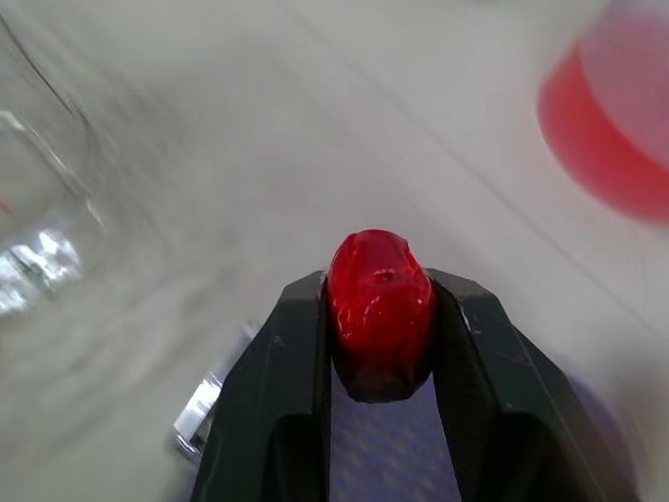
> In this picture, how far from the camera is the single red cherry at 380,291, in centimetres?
Around 7.3 centimetres.
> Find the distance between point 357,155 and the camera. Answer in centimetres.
I'd say 28.9 centimetres.
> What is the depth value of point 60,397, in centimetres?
Close to 20.0 centimetres.
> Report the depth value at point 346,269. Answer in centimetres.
It's 8.0 centimetres away.
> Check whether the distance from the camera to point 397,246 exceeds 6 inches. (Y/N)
N.
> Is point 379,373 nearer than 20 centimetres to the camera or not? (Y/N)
Y.
